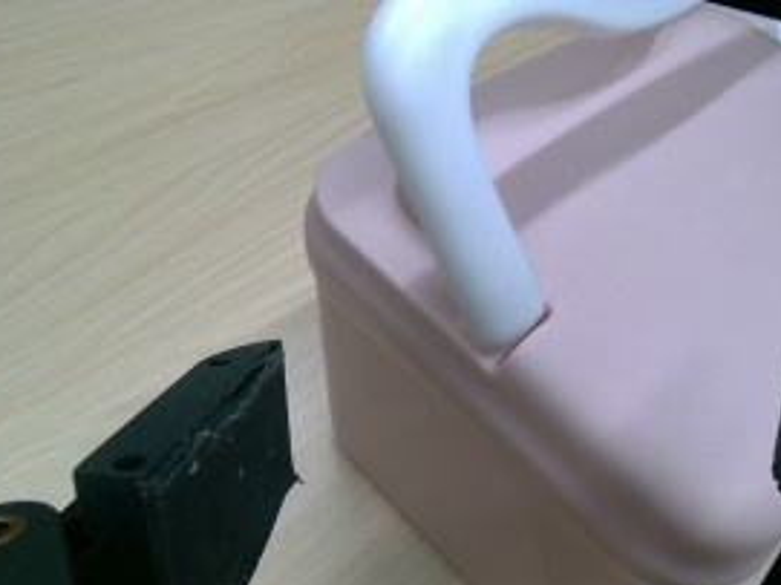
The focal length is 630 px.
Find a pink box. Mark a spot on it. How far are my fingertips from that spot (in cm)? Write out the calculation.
Where the fingertips would meet: pixel (534, 387), depth ~ 11.4 cm
Pink box: pixel (750, 208), depth ~ 18.4 cm
Ahead = object depth - fingertip depth = 18.4 - 11.4 = 7.0 cm
Right of the fingertips ~ 7.0 cm
Down from the fingertips ~ -4.8 cm
Distance = sqrt(ahead**2 + right**2 + down**2) = sqrt(7.0**2 + 7.0**2 + (-4.8)**2) = 11.0 cm
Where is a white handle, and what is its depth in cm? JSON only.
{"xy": [427, 36], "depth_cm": 12.0}
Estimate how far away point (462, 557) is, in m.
0.241
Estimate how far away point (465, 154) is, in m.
0.128
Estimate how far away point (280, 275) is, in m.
0.333
